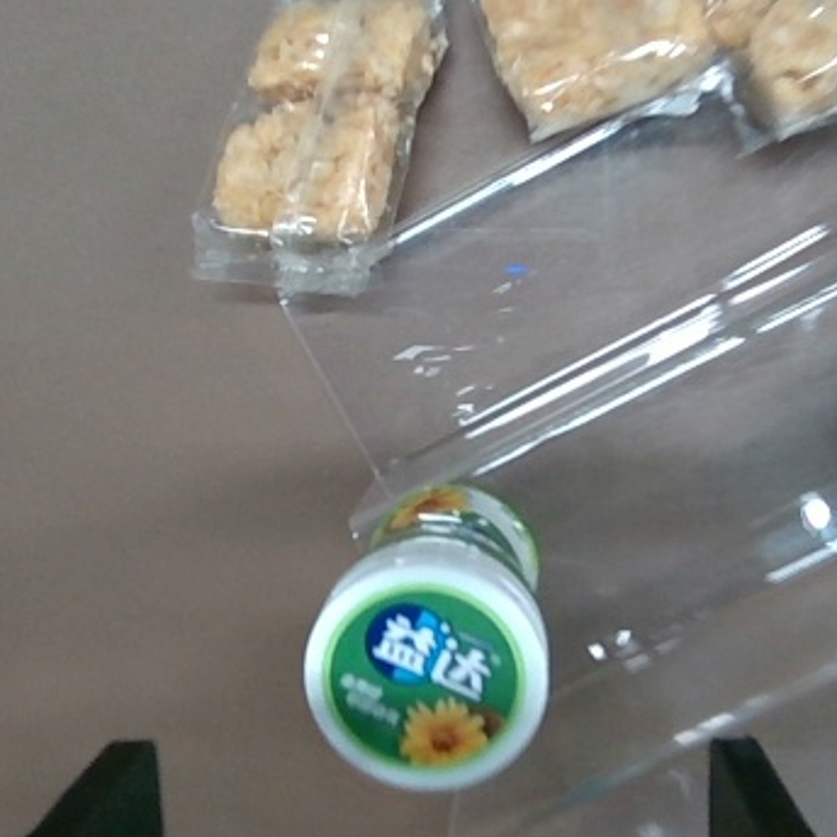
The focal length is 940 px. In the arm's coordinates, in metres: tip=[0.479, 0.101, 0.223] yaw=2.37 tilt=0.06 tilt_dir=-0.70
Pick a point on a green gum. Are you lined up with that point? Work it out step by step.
Green gum: at (427, 689)
Going straight down, the gripper lands at: (472, 637)
Offset right in the image ≈ -0.011 m
Offset up in the image ≈ -0.012 m
Image right, in the arm's axes = (cos(yaw), sin(yaw)) = (cos(2.37), sin(2.37)) = (-0.717, 0.697)
Image up, in the arm's axes = (-sin(yaw), cos(yaw)) = (-0.697, -0.717)
Move = offset right × image right + offset up × image up = -0.011 × (-0.717, 0.697) + (-0.012) × (-0.697, -0.717) = (0.016, 0.001) m
New position = tip + move = (0.479, 0.101) + (0.016, 0.001) = (0.495, 0.102) m
Length of the move = √(0.016² + 0.001²) = 0.016 m
Lined up (within 0.02 m)? 0.016 < 0.02, so yes
